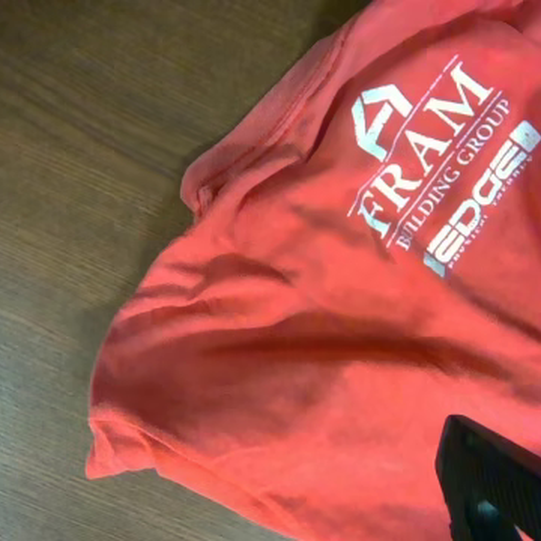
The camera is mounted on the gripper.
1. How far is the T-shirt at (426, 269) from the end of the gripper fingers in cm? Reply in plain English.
The T-shirt is located 20.1 centimetres from the end effector's fingertips.
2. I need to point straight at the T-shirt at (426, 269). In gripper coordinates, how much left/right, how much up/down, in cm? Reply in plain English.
Aligning the claw with the T-shirt at (426, 269) in the tool frame takes 11.4 centimetres to the right and 4.0 centimetres down.
